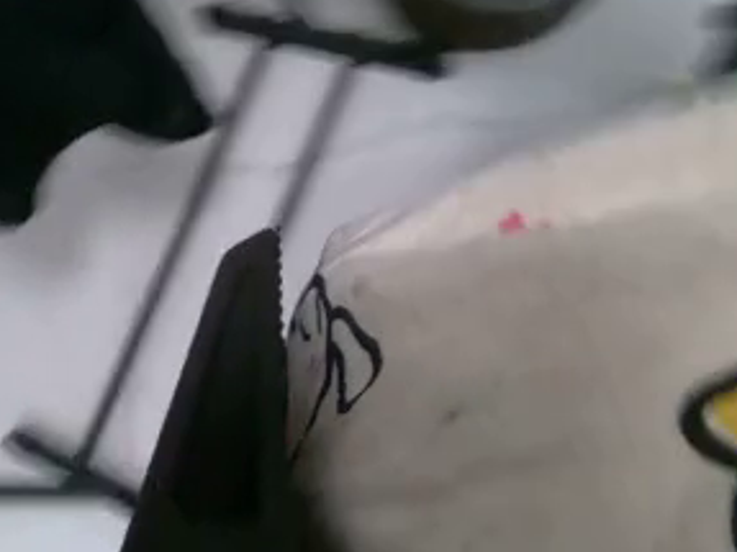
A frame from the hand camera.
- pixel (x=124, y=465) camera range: 1135 mm
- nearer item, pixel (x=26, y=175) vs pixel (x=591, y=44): Pixel (x=26, y=175)
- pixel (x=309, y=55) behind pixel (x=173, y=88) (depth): 422 mm
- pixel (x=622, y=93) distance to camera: 1126 mm
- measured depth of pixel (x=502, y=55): 1174 mm
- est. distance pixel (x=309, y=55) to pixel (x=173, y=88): 457 mm
